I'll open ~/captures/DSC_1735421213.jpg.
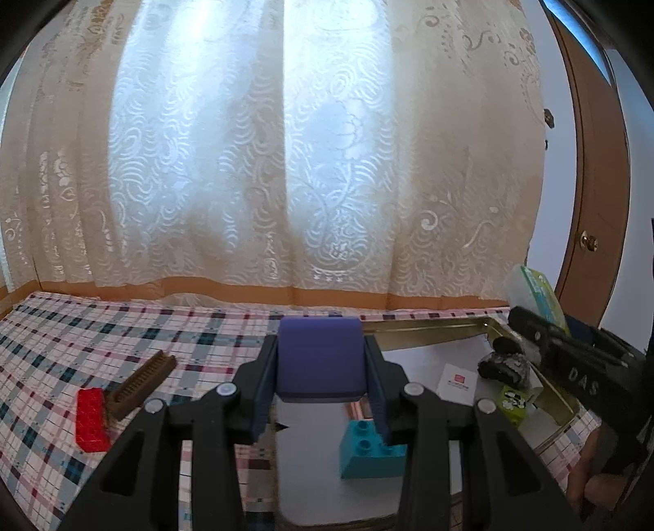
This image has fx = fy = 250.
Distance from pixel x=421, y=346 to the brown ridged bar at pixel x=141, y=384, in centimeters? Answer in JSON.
{"value_cm": 32}

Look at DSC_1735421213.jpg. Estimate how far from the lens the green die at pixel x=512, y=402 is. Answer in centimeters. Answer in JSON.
{"value_cm": 16}

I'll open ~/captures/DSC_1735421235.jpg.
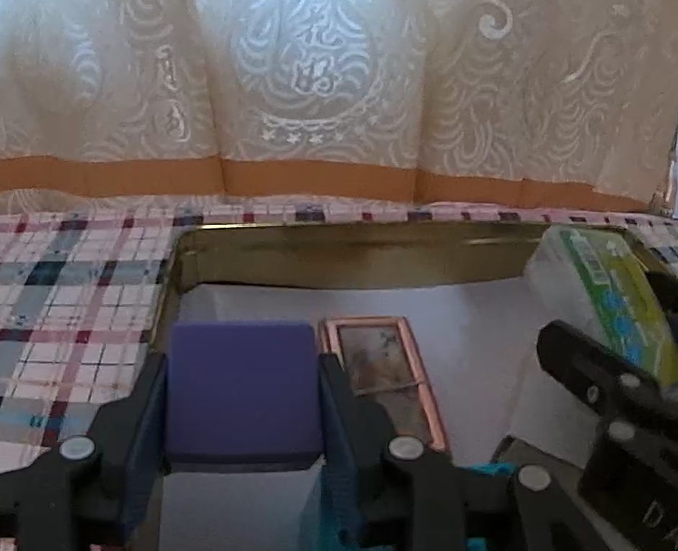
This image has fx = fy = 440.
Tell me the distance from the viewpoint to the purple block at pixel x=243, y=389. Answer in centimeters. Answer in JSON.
{"value_cm": 10}

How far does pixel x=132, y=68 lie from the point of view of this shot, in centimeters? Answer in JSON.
{"value_cm": 23}

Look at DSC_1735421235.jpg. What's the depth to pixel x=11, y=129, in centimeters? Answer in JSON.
{"value_cm": 25}

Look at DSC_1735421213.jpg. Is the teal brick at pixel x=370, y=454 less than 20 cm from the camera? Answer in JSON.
{"value": true}

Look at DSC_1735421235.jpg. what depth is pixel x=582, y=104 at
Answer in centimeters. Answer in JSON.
{"value_cm": 31}

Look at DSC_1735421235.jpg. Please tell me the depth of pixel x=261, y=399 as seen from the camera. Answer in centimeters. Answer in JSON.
{"value_cm": 10}

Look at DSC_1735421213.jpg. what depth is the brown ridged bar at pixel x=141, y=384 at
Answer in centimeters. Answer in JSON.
{"value_cm": 18}

